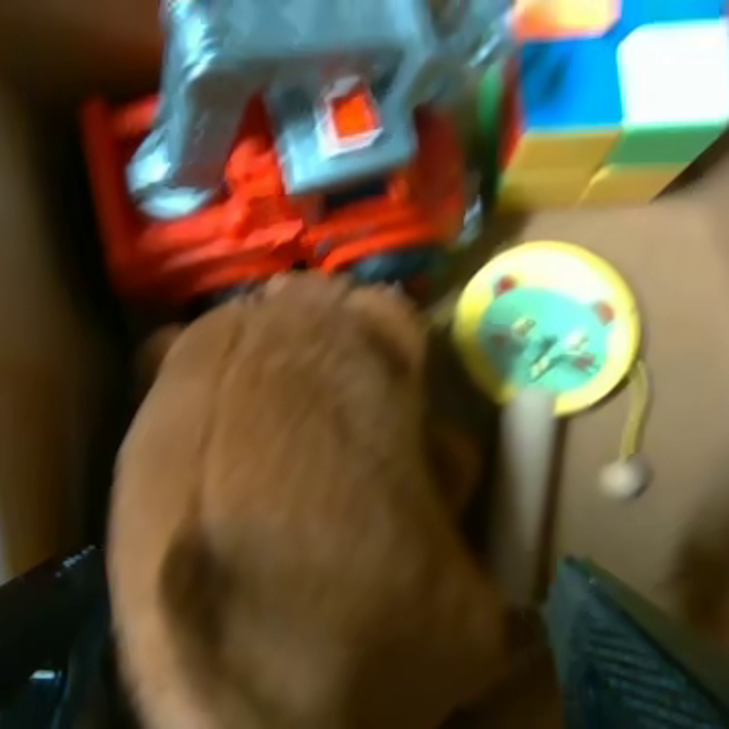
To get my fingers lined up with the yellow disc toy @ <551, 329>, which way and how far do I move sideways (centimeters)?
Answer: 6.5 centimeters right
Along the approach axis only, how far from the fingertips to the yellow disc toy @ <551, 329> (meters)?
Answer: approx. 0.105 meters
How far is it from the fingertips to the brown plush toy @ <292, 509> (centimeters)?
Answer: approx. 1.8 centimeters
